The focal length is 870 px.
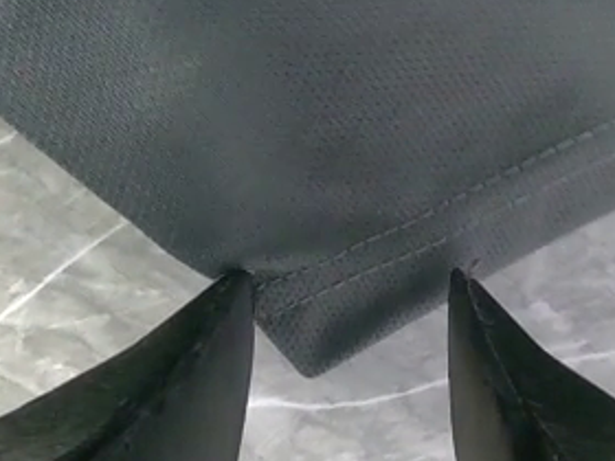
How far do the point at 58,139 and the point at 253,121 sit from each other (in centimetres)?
2.9

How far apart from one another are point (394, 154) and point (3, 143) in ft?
0.195

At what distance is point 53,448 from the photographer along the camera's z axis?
79mm

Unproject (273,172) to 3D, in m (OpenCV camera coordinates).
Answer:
(-0.005, -0.009, 0.137)

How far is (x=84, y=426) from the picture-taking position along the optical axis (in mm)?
87

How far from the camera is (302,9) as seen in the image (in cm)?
11.9

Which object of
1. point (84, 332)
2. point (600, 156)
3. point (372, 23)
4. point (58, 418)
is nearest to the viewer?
point (58, 418)

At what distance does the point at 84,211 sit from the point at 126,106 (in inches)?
0.95

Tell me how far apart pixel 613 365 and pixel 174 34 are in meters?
0.124

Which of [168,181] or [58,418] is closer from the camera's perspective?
[58,418]

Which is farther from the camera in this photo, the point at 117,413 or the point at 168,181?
the point at 168,181

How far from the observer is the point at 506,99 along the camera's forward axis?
132 millimetres

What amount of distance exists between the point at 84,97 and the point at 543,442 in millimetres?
80

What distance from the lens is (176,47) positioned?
12.1 centimetres

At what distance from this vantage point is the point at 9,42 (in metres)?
0.118

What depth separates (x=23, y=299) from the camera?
15.5cm

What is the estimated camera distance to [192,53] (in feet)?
0.399

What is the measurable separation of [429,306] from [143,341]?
6.7 cm

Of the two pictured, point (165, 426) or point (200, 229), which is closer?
point (165, 426)

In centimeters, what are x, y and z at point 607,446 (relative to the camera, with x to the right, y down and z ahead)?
(2.7, 1.9, 7.6)

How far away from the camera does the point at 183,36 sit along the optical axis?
0.392 feet

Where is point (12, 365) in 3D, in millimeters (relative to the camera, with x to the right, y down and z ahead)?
(-55, 25, 166)

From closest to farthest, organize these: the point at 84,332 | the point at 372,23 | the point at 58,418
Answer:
the point at 58,418, the point at 372,23, the point at 84,332
